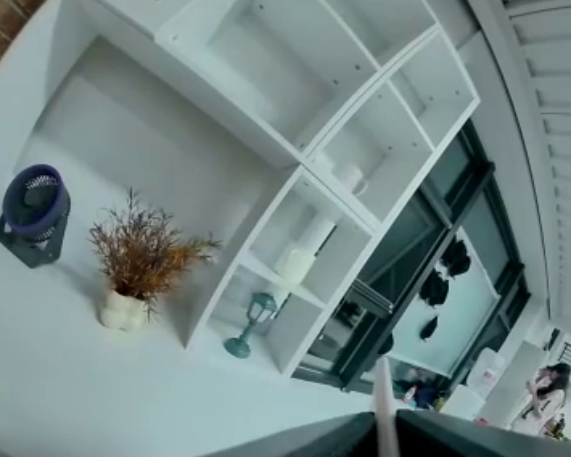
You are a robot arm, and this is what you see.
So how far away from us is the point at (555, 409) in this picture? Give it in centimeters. 88.9
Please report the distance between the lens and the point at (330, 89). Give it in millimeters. 794
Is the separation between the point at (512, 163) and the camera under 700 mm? No.
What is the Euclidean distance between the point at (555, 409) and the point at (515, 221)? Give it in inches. 82.0
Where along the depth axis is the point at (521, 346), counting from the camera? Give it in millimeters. 1998
